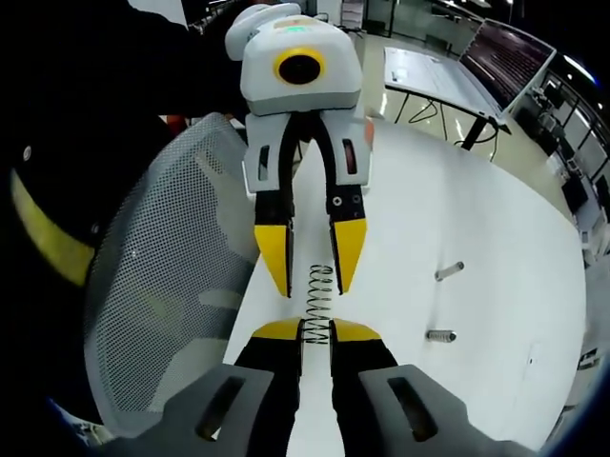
depth check: pixel (x=229, y=188) beyond pixel (x=345, y=203)? -> Yes
depth check: pixel (x=405, y=202) beyond pixel (x=214, y=199)? -> Yes
depth check: pixel (x=208, y=307) beyond pixel (x=171, y=250)? -> Yes
How far away does pixel (x=262, y=290) sit from the point where this was shot? No need to be exact. Reply in plain English. -> 0.26 meters.
What distance is there between pixel (x=345, y=203) and pixel (x=405, y=202)? No need to be exact. Reply in plain English. -> 0.23 meters or so.
